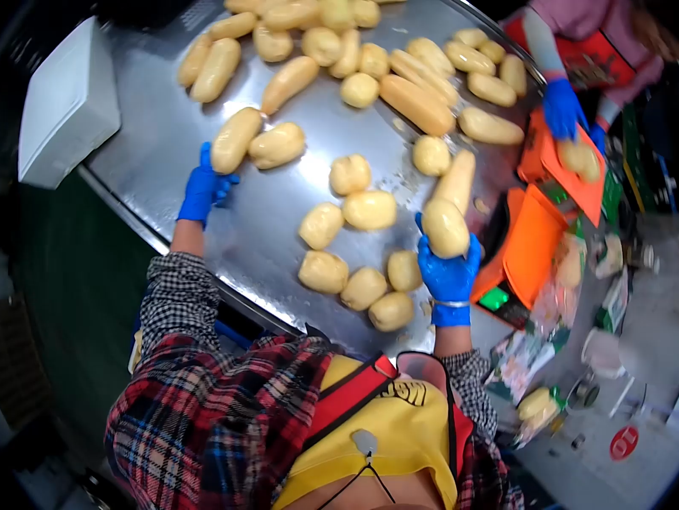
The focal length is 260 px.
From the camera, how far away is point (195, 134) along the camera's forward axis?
1.566ft

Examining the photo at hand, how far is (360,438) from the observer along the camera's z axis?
0.174 metres

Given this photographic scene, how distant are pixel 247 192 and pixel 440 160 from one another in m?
0.392

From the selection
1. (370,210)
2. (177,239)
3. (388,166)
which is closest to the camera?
(177,239)

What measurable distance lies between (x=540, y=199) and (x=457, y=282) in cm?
29.3

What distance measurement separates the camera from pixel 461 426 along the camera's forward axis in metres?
0.199

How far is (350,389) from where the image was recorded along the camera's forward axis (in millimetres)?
223

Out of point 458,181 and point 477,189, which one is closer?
point 458,181

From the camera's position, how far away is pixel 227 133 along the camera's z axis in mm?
414

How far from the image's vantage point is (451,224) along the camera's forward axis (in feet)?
1.179

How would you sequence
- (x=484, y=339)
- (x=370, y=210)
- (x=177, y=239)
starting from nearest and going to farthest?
(x=177, y=239) < (x=370, y=210) < (x=484, y=339)

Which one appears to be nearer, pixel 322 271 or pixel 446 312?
pixel 446 312

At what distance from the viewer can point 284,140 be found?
444 mm

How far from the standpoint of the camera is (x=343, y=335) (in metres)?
0.534

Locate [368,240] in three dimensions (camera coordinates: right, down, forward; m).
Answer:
(0.059, -0.029, 0.529)

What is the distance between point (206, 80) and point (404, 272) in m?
0.586

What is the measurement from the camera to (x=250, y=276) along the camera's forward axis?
19.79 inches

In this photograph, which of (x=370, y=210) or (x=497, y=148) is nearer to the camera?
(x=370, y=210)

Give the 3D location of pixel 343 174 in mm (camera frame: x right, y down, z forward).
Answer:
(7, -145, 458)

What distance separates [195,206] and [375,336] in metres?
0.438

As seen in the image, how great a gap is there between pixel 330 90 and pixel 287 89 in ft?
0.335

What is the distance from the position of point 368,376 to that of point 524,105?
797 millimetres

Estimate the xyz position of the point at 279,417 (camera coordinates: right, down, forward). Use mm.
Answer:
(-45, 120, 164)
